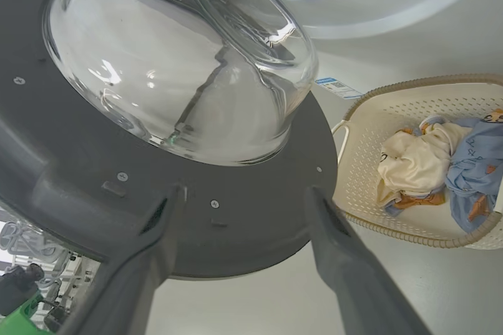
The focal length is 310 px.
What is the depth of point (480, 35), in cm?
35.5
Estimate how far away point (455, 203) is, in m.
0.430
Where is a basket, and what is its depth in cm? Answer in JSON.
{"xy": [456, 95], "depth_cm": 41.8}
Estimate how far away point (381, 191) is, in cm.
54.9
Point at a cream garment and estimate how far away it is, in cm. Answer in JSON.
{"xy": [414, 163], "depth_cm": 44.0}
